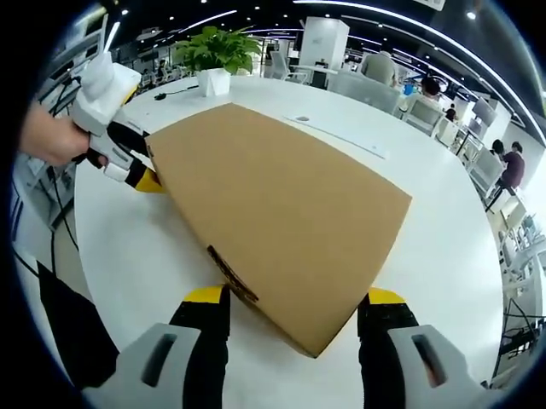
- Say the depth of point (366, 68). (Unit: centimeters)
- ~178.0 cm
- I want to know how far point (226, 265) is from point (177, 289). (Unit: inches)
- ~4.6 in
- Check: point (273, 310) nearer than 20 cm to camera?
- Yep
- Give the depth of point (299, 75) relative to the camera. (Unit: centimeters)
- ~225.0 cm
